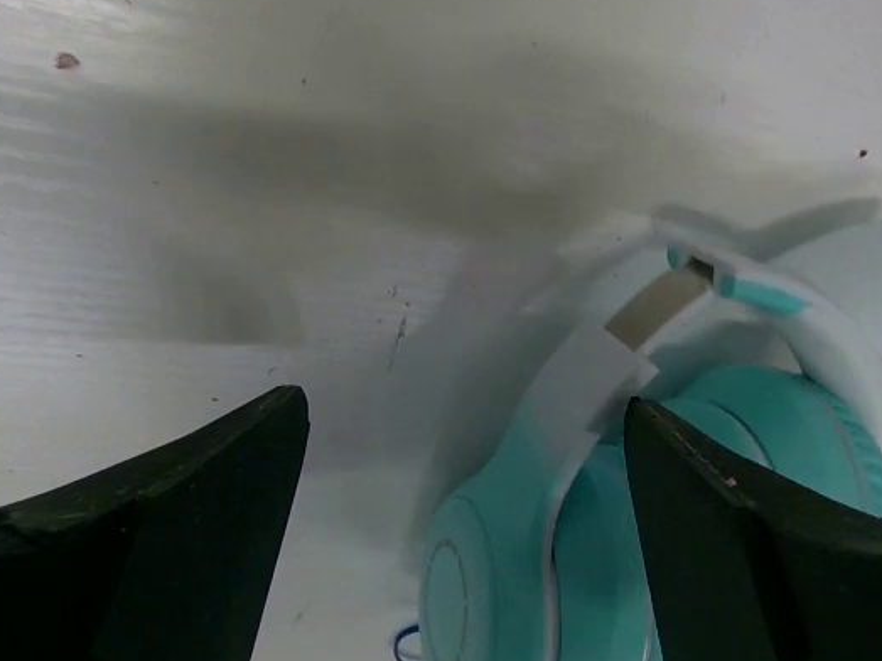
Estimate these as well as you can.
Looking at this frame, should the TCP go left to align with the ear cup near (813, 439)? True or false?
False.
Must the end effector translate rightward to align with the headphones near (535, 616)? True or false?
True.
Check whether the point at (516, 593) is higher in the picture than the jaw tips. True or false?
False.
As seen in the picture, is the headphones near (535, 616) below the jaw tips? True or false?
True.
